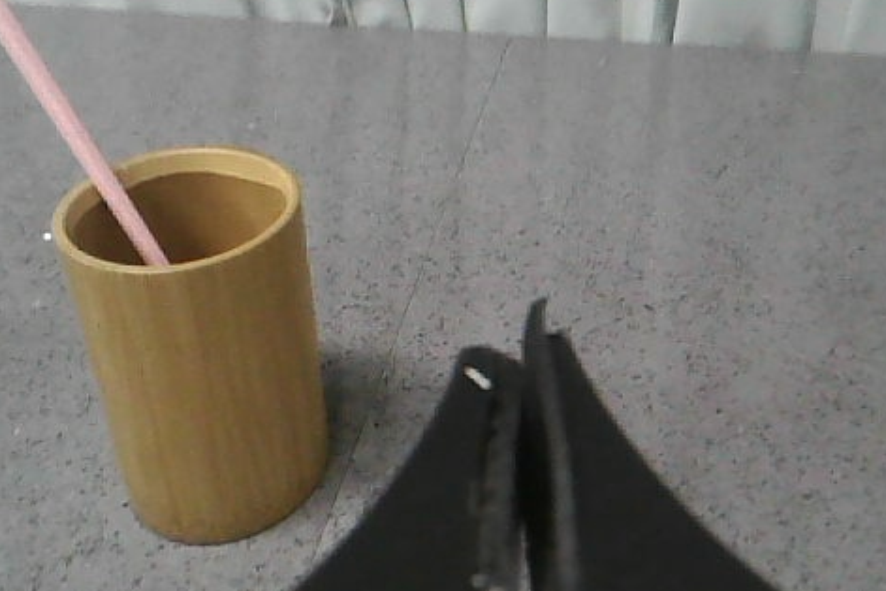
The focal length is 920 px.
From the viewpoint of this photo, the pale pink chopstick is 32 cm away.
The real-world length of the tan bamboo cup comes to approximately 15 cm.
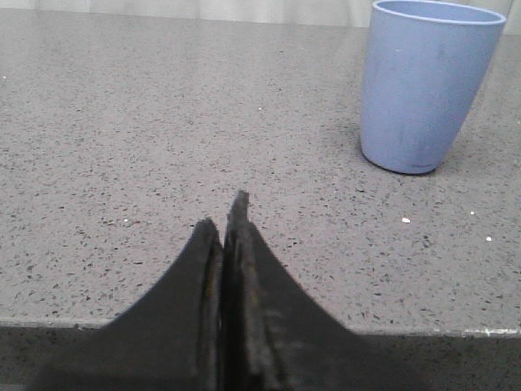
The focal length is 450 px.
From the viewpoint of this photo, the blue cup is 27 cm away.
The real-world length of the blue cup comes to approximately 12 cm.
